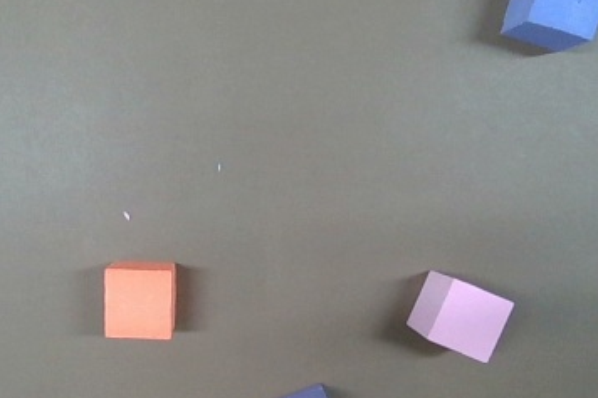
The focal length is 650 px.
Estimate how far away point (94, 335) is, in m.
0.646
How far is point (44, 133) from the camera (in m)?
0.621
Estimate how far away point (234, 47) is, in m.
0.612
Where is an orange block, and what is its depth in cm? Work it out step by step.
Pixel: (140, 289)
Edges: (140, 262), (140, 338)
Apparent span = 338 − 262 = 76 px
Physical span ≈ 6.8 cm
Depth = focal length × physical span ÷ apparent span = 650 × 6.8 ÷ 76 = 58.2 cm
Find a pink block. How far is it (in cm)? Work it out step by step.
Pixel: (461, 316)
Edges: (417, 298), (500, 333)
Apparent span = √((500 − 417)² + (333 − 298)²) = 90 px
Physical span ≈ 8.1 cm
Depth = focal length × physical span ÷ apparent span = 650 × 8.1 ÷ 90 = 58.5 cm
